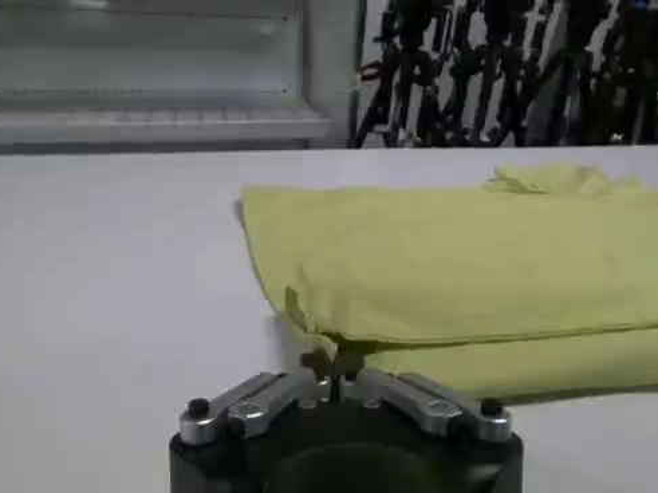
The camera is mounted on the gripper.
The depth of the spot at column 597, row 350 is two hundred forty-five millimetres.
Straight-line distance, the spot at column 39, row 399 to the T-shirt at column 504, row 269: two hundred ninety-five millimetres.
From where the picture was taken, the spot at column 287, row 181 is about four hundred eighty-one millimetres away.
From the lens, the T-shirt at column 504, row 269 is about three hundred twenty-four millimetres away.
